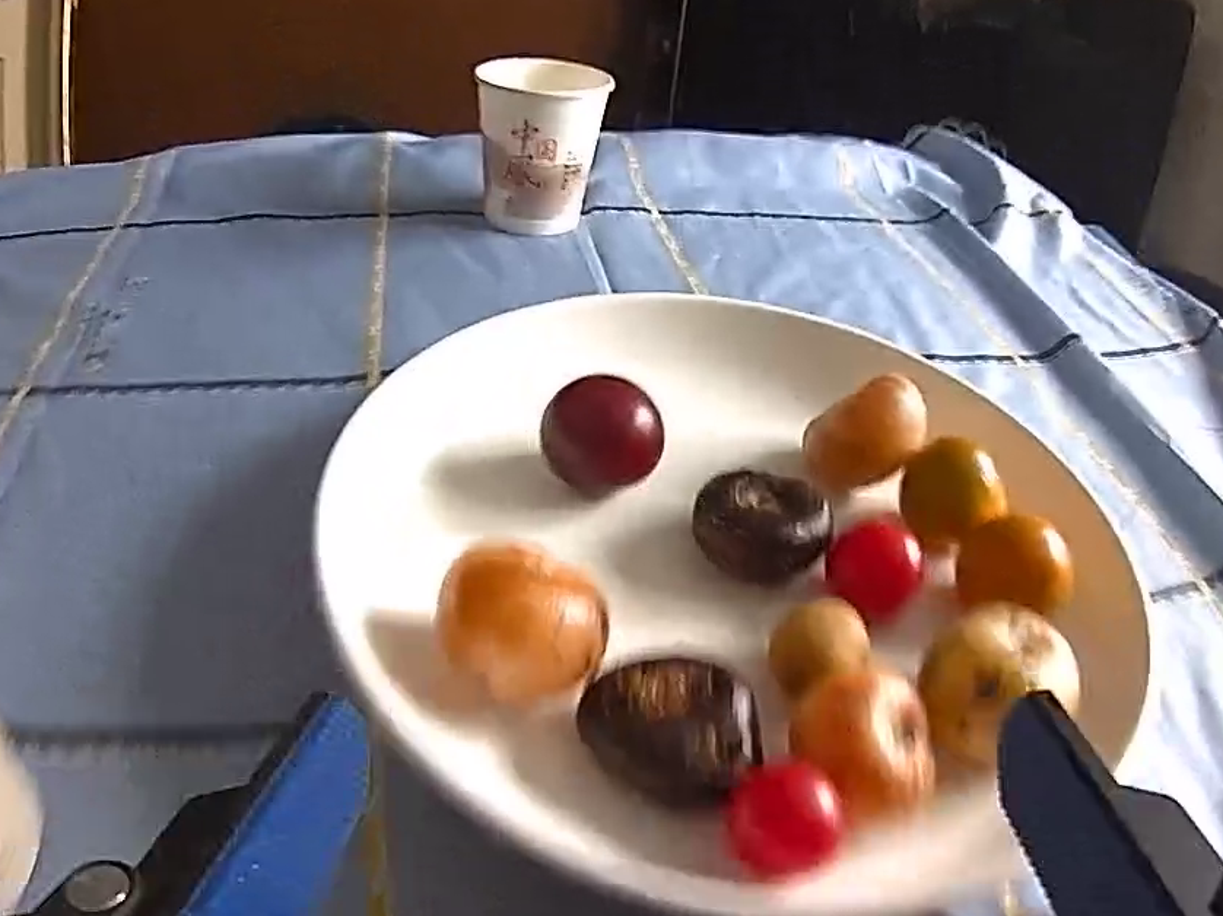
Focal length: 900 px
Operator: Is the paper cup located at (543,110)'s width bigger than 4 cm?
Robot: yes
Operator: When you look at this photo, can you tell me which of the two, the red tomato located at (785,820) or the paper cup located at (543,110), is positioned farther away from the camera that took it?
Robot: the paper cup
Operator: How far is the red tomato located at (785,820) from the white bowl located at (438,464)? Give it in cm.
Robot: 16.3 cm
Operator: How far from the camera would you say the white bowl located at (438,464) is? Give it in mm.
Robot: 285 mm
